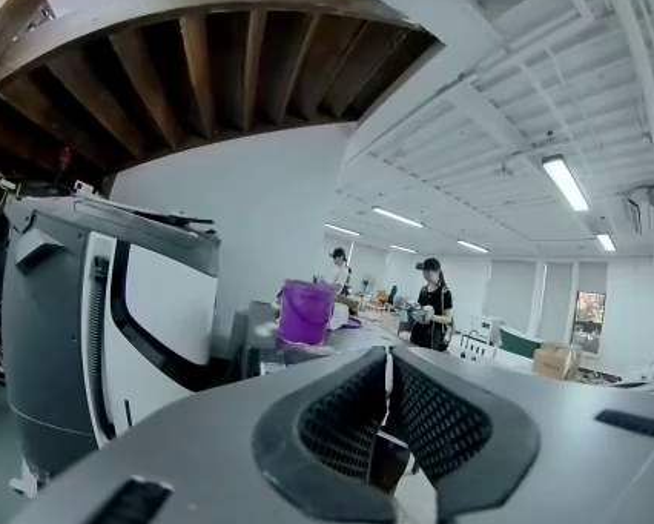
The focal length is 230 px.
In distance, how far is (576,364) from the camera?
2715 millimetres

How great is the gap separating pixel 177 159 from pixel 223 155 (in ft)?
1.191

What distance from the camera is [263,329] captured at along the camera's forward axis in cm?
72.6

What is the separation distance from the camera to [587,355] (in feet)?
8.502

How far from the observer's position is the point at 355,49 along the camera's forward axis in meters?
1.130

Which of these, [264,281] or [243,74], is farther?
[264,281]

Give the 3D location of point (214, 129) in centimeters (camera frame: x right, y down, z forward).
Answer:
(-94.7, -101.1, 166.1)

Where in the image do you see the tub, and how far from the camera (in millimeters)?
[304,311], 662 millimeters

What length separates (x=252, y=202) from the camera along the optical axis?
1869mm

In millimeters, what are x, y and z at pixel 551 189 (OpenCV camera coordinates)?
(2512, -778, 1754)

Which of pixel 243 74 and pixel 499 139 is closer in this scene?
pixel 243 74

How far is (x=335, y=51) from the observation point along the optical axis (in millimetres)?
1046

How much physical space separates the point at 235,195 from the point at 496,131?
220.0 centimetres

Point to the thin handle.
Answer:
(387,378)

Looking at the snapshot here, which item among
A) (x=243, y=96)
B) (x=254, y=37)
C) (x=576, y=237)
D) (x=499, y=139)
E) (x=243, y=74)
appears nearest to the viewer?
(x=254, y=37)

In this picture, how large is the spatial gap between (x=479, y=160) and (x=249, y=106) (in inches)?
95.47

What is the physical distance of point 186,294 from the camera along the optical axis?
0.656 meters

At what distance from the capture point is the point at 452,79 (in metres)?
1.054

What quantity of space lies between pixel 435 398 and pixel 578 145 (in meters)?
2.335
